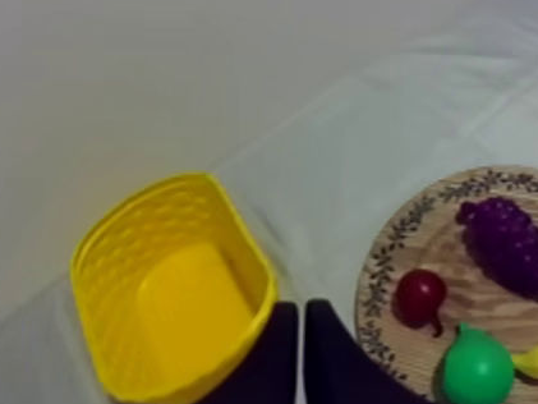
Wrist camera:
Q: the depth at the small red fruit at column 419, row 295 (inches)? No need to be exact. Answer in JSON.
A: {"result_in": 18}
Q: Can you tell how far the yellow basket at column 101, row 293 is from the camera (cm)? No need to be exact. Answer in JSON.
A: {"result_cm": 53}
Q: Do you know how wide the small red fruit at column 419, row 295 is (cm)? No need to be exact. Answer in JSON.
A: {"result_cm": 5}
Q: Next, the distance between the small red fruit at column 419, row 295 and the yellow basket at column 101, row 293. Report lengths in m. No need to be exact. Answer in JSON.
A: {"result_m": 0.34}
